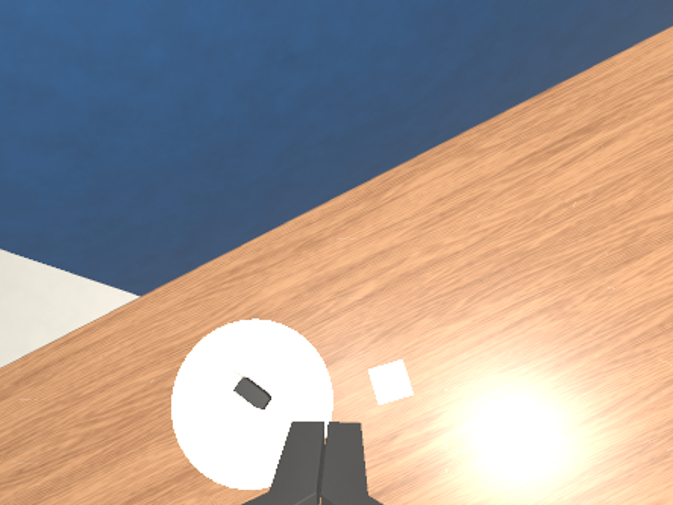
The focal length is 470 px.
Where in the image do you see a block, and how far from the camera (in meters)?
(390, 381), 0.403 meters

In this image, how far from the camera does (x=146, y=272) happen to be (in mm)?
1276

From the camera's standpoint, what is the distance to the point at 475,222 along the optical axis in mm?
464

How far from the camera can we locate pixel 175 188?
1002mm

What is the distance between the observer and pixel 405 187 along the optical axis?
0.483 metres

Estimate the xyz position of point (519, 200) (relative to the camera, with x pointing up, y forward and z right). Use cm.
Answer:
(4.9, 46.4, 17.8)

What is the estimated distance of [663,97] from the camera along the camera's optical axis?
1.556 feet

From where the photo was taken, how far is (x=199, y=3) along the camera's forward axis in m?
0.662

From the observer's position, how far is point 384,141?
123.9cm

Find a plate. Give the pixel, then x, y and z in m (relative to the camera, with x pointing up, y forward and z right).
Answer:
(232, 422), at (-0.161, 0.437, -0.098)

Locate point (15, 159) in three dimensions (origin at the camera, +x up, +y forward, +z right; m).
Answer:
(0.139, 0.747, -0.490)

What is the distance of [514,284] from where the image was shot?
0.443 m

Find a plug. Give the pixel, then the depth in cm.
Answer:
(247, 390), 43.0 cm
